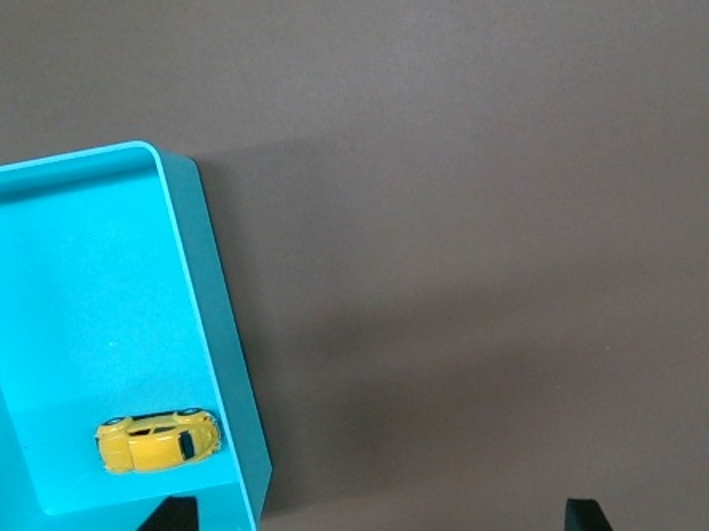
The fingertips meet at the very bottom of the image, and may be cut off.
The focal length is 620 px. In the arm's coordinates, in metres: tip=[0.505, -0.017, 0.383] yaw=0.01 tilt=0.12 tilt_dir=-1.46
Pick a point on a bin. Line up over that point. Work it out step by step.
Bin: pixel (220, 349)
Spot straight below the gripper: (406, 254)
Gap right in the picture ≈ -0.147 m
Gap up in the picture ≈ -0.060 m
Picture right, in the arm's axes = (cos(yaw), sin(yaw)) = (cos(0.01), sin(0.01)) = (1.000, 0.010)
Picture up, in the arm's axes = (-sin(yaw), cos(yaw)) = (-0.010, 1.000)
Move = gap right * picture right + gap up * picture up = -0.147 * (1.000, 0.010) + (-0.060) * (-0.010, 1.000) = (-0.146, -0.061) m
Target = tip + move = (0.505, -0.017) + (-0.146, -0.061) = (0.359, -0.078) m
Length of the move = sqrt((-0.146)^2 + (-0.061)^2) = 0.158 m
Lined up before the move (within 0.02 m)? 0.158 >= 0.02, so no
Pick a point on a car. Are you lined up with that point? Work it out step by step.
Car: pixel (157, 442)
Spot straight below the gripper: (406, 254)
Gap right in the picture ≈ -0.218 m
Gap up in the picture ≈ -0.151 m
Picture right, in the arm's axes = (cos(yaw), sin(yaw)) = (cos(0.01), sin(0.01)) = (1.000, 0.010)
Picture up, in the arm's axes = (-sin(yaw), cos(yaw)) = (-0.010, 1.000)
Move = gap right * picture right + gap up * picture up = -0.218 * (1.000, 0.010) + (-0.151) * (-0.010, 1.000) = (-0.216, -0.153) m
Target = tip + move = (0.505, -0.017) + (-0.216, -0.153) = (0.289, -0.170) m
Length of the move = sqrt((-0.216)^2 + (-0.153)^2) = 0.265 m
Lined up (within 0.02 m)? 0.265 >= 0.02, so no
